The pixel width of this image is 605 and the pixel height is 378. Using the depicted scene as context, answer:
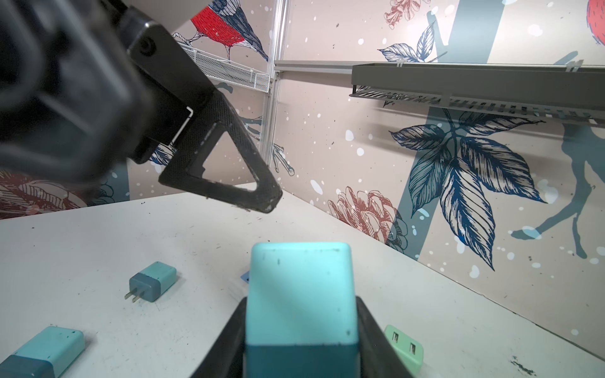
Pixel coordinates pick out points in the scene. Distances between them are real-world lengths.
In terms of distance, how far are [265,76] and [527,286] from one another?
0.86 meters

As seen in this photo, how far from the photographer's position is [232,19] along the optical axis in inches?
26.01

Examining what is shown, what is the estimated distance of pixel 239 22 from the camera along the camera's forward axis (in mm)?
679

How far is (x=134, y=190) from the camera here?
60.7 cm

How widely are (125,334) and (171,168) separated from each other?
255 millimetres

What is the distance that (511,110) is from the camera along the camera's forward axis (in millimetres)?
320

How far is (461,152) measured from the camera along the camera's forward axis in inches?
19.44

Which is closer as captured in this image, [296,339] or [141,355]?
[296,339]

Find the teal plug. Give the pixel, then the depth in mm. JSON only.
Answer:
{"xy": [300, 294], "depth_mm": 75}

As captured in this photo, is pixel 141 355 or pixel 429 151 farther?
pixel 429 151

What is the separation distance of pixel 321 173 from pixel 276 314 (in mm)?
685

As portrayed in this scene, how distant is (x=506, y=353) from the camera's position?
33.2 cm

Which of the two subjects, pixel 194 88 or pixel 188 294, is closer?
pixel 194 88

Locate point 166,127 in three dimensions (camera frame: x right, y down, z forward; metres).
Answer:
(-0.084, -0.034, 0.131)

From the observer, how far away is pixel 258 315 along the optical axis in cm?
7.3

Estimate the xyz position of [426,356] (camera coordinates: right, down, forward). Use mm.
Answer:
(179, 230, 304)

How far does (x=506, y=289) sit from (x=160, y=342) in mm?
650

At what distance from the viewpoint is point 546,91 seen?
29.3 centimetres
